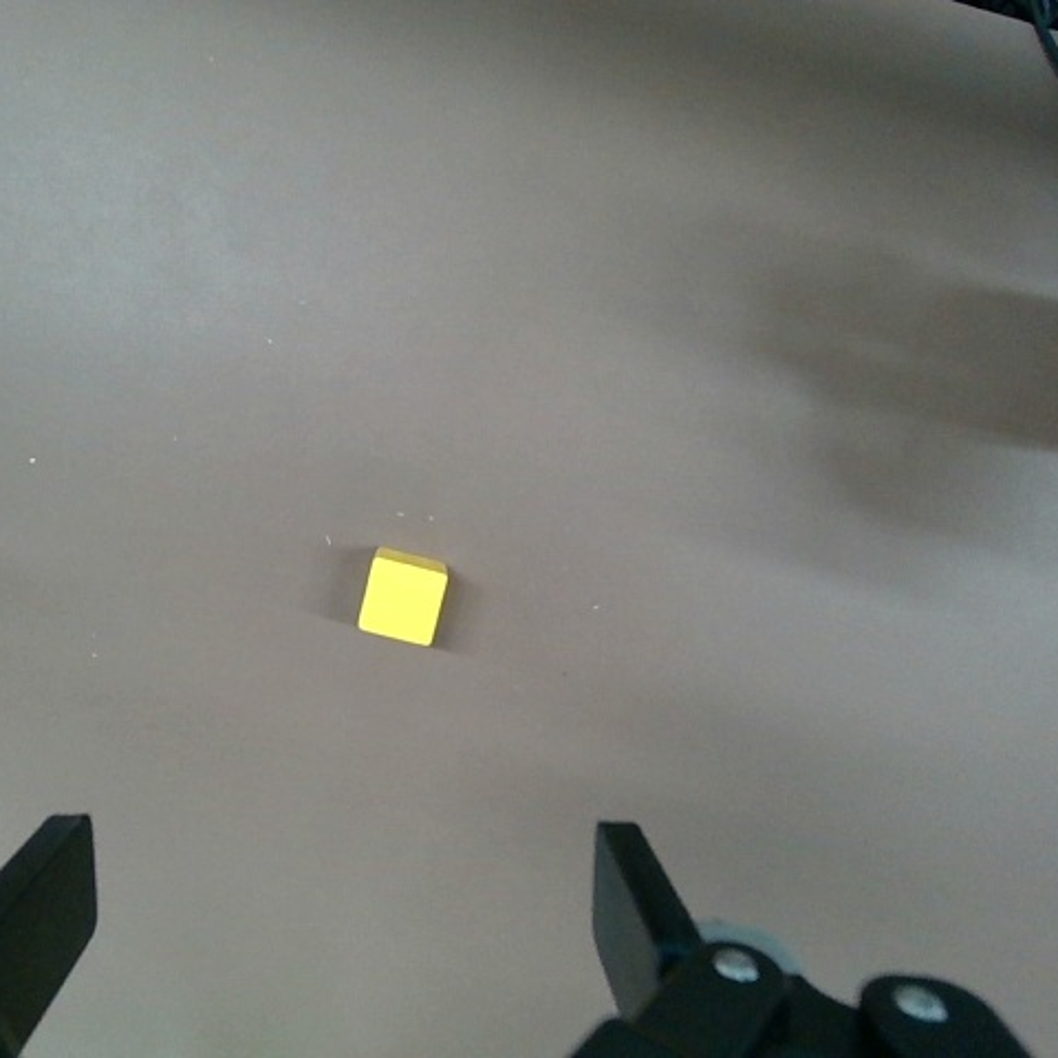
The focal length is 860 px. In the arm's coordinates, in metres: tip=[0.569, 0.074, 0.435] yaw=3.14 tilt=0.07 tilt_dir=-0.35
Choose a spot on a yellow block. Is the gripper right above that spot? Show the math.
Yellow block: at (406, 585)
Going straight down, the gripper lands at: (427, 568)
Gap right in the image ~ -0.014 m
Gap up in the image ~ -0.010 m
Image right, in the arm's axes = (cos(yaw), sin(yaw)) = (cos(3.14), sin(3.14)) = (-1.000, 0.002)
Image up, in the arm's axes = (-sin(yaw), cos(yaw)) = (-0.002, -1.000)
Move = gap right * image right + gap up * image up = -0.014 * (-1.000, 0.002) + (-0.010) * (-0.002, -1.000) = (0.014, 0.010) m
Target = tip + move = (0.569, 0.074) + (0.014, 0.010) = (0.583, 0.084) m
Distance to move = sqrt(0.014**2 + 0.010**2) = 0.017 m
Lined up (within 0.02 m)? 0.017 < 0.02, so yes
